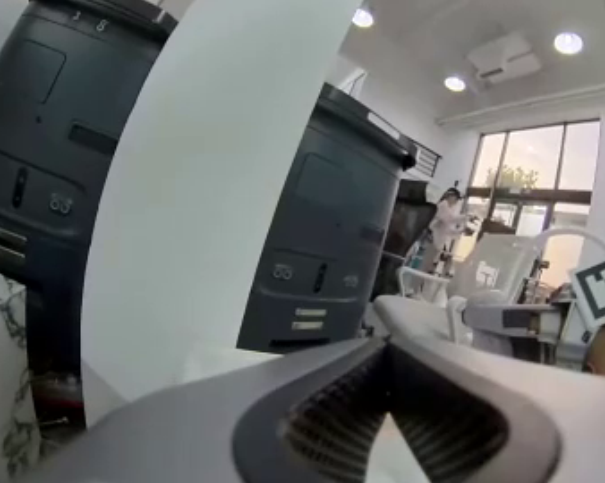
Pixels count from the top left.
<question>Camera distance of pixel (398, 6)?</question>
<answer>Approx. 3.75 meters.</answer>
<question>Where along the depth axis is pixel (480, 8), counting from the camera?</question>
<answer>Approx. 2.88 meters.</answer>
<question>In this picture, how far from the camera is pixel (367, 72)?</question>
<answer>Approx. 5.27 meters.</answer>
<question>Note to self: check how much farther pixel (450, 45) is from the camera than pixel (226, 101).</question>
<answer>Approx. 3.68 meters.</answer>
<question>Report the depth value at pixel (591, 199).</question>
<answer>Approx. 2.92 meters.</answer>
